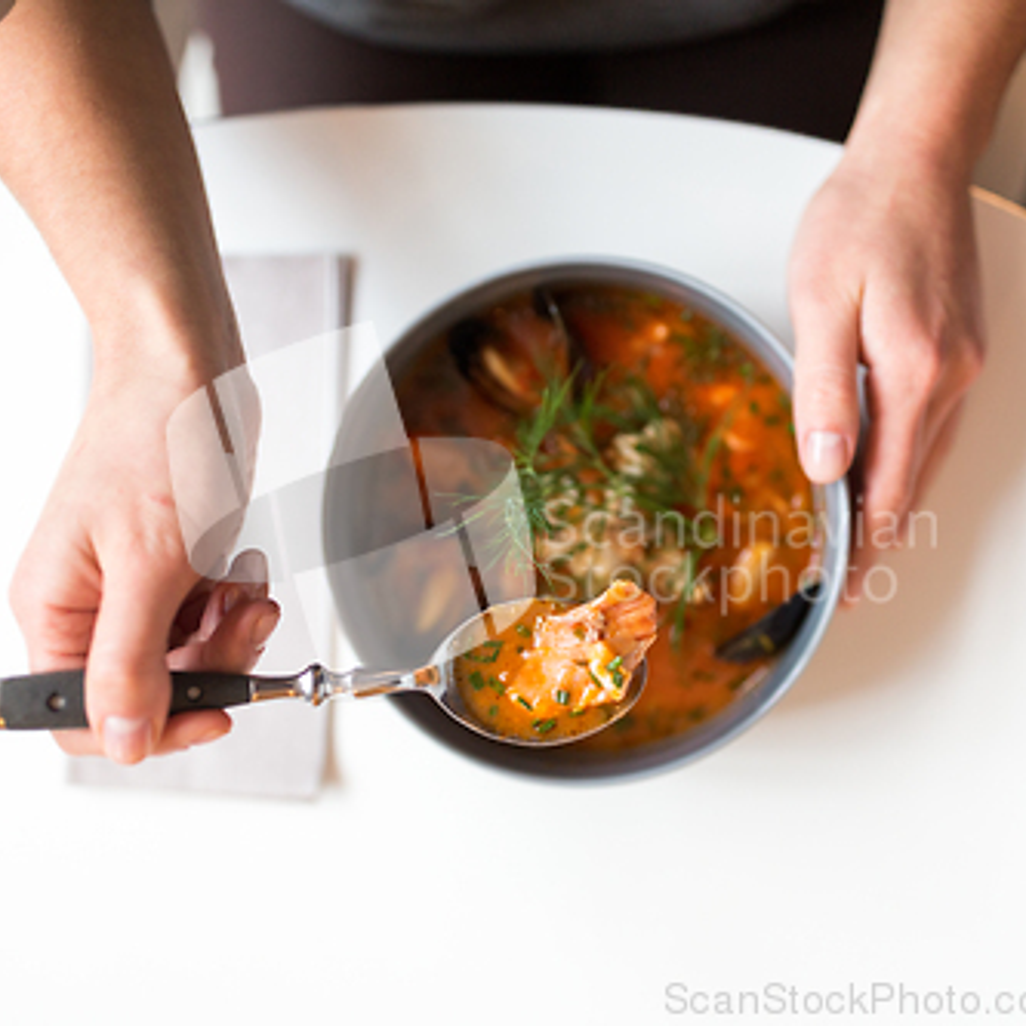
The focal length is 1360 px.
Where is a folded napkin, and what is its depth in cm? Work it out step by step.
Location: (306, 608)
Edge pixels: (238, 793), (312, 257)
Size in the image = √((312 − 238)² + (793 − 257)²) = 541 px
Physical size ≈ 20.4 cm
Distance = focal length × physical size / size in the image = 1360 × 20.4 / 541 = 51.3 cm
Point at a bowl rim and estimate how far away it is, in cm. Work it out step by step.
Location: (824, 497)
Edge pixels: (602, 257), (657, 768)
Size in the image = √((657 − 602)² + (768 − 257)²) = 514 px
Physical size ≈ 17.1 cm
Distance = focal length × physical size / size in the image = 1360 × 17.1 / 514 = 45.2 cm
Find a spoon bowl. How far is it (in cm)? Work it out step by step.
Location: (488, 633)
Edge pixels: (435, 651), (620, 716)
Size in the image = √((620 − 435)² + (716 − 651)²) = 196 px
Physical size ≈ 5.5 cm
Distance = focal length × physical size / size in the image = 1360 × 5.5 / 196 = 38.2 cm
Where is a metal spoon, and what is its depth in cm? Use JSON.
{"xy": [244, 691], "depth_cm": 39.4}
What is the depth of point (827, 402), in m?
0.45
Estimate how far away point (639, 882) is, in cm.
51.0
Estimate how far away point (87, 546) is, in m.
0.42
